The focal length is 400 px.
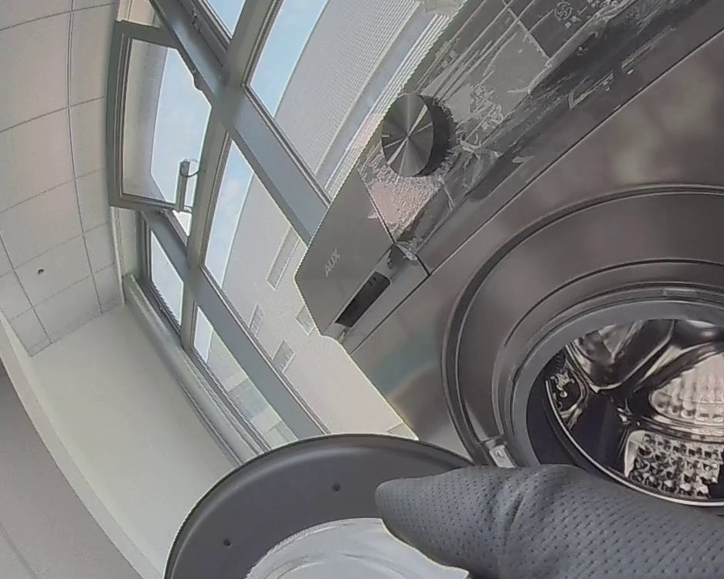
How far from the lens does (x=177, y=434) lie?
3653 millimetres

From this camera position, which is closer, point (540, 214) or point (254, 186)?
point (540, 214)

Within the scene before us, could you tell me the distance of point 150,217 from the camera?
120.65 inches

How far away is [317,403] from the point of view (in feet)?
8.689

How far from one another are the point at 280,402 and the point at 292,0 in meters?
2.270

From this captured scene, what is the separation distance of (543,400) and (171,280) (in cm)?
370.6

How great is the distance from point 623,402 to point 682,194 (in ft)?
1.697

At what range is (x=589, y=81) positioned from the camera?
0.186 metres

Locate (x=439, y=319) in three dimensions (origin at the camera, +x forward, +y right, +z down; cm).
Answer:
(36.2, 6.9, 2.7)

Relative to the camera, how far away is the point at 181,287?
3.451 meters

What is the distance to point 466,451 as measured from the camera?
425 mm

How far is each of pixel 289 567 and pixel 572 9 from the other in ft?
1.658

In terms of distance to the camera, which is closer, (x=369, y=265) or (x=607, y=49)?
(x=607, y=49)

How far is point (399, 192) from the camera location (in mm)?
325

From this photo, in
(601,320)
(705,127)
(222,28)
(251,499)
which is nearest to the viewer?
(705,127)

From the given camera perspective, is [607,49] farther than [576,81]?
No

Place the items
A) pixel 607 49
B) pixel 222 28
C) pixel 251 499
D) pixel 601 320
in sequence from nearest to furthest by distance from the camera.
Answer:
pixel 607 49 → pixel 601 320 → pixel 251 499 → pixel 222 28

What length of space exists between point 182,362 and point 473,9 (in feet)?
13.936

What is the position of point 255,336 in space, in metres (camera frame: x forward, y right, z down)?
(2.908, -0.752, 0.313)

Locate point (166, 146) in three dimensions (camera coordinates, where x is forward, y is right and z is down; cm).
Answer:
(257.5, -128.2, -90.3)

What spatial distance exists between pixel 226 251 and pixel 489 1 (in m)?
2.568

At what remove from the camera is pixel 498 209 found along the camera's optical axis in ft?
0.879

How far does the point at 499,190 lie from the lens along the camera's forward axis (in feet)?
0.853
